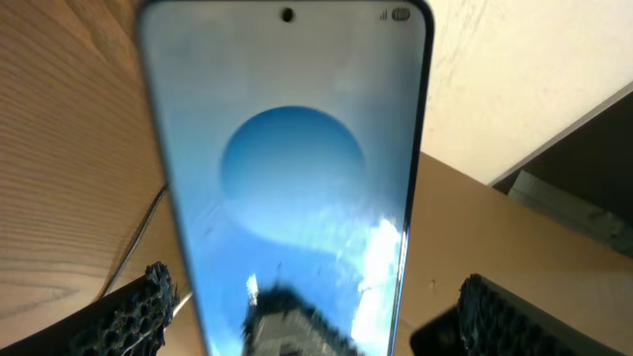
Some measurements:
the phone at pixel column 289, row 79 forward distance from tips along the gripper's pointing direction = 0.6 inches
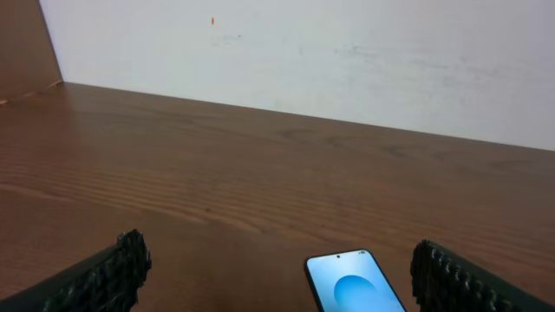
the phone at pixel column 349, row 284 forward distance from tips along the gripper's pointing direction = 4.4 inches
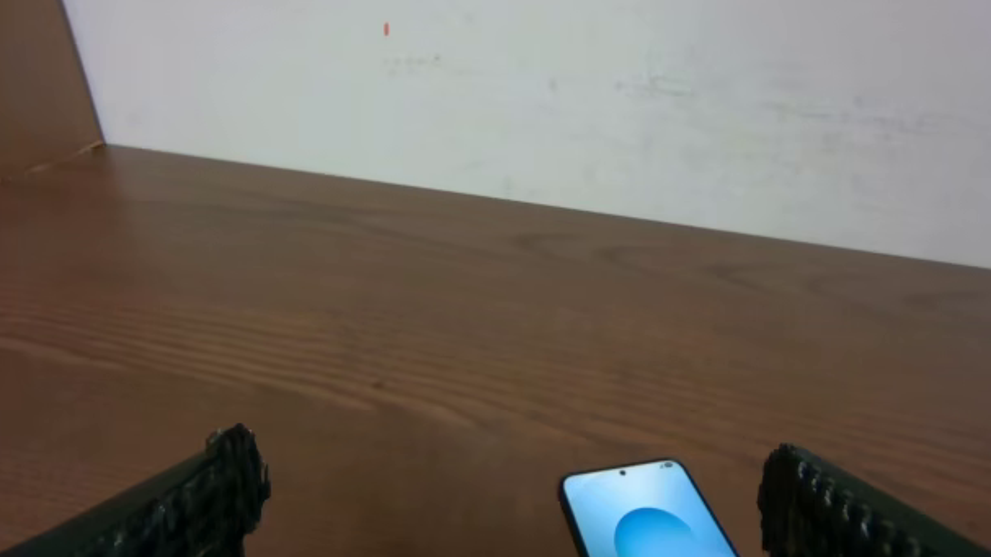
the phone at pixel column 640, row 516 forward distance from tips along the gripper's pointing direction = 4.7 inches
